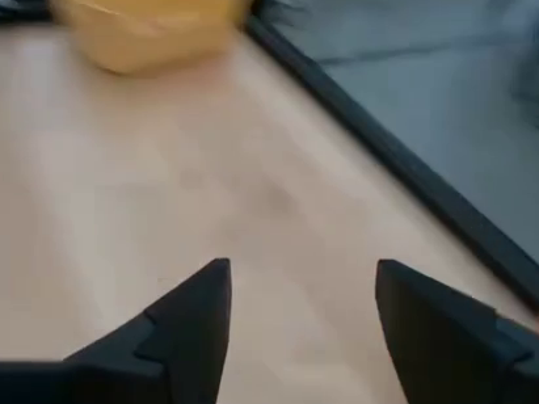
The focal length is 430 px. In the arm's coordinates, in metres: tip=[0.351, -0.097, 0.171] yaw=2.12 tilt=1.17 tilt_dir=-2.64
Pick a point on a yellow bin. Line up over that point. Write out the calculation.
Yellow bin: at (181, 22)
Spot straight below the gripper: below the image
Offset right in the image ~ -0.091 m
Offset up in the image ~ 0.406 m
Image right, in the arm's axes = (cos(yaw), sin(yaw)) = (cos(2.12), sin(2.12)) = (-0.522, 0.853)
Image up, in the arm's axes = (-sin(yaw), cos(yaw)) = (-0.853, -0.522)
Move = offset right * image right + offset up * image up = -0.091 * (-0.522, 0.853) + 0.406 * (-0.853, -0.522) = (-0.299, -0.290) m
Target = tip + move = (0.351, -0.097) + (-0.299, -0.290) = (0.052, -0.387) m
Distance to move = sqrt((-0.299)**2 + (-0.290)**2) = 0.417 m
Lined up before the move (within 0.02 m)? 0.417 >= 0.02, so no
